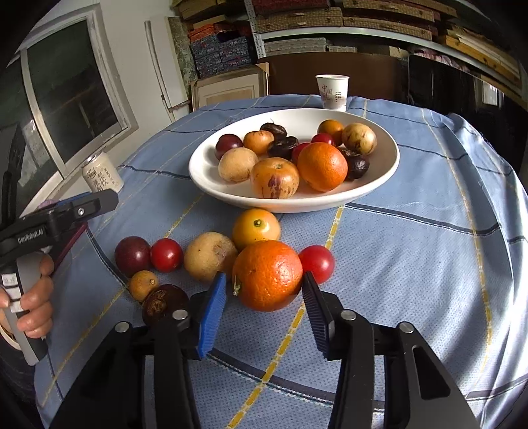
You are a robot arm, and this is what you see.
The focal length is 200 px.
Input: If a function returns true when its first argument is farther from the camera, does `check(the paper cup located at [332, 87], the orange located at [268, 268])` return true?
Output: yes
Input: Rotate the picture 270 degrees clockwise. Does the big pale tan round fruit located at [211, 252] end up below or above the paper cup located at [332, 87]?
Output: below
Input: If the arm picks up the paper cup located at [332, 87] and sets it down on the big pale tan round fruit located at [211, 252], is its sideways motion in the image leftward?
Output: yes
